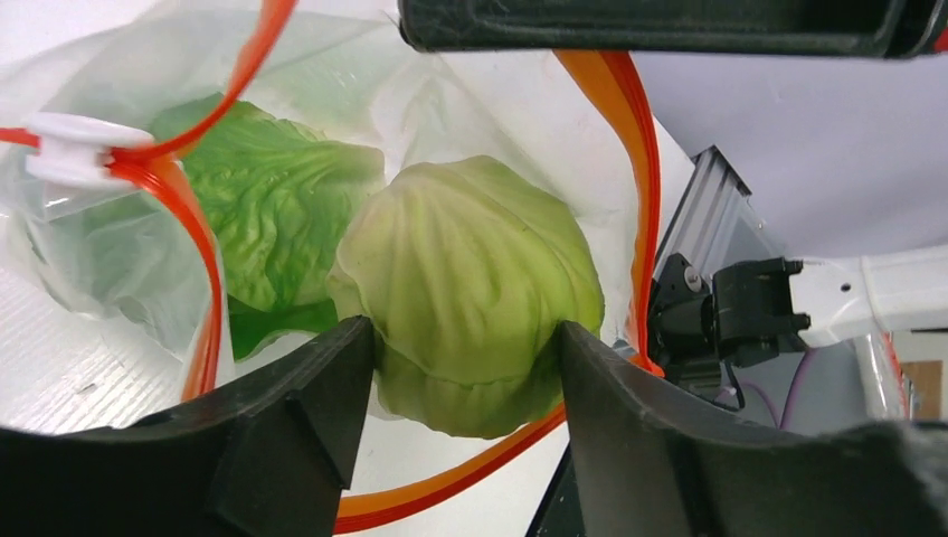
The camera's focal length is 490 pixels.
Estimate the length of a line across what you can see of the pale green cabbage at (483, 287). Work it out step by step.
Physical size ≈ 6.8 cm
Edges: (376, 340), (584, 239)
Size in the image = √((584 − 376)² + (340 − 239)²) = 231 px
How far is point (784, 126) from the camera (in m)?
0.608
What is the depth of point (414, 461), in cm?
35.1
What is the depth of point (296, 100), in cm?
37.0
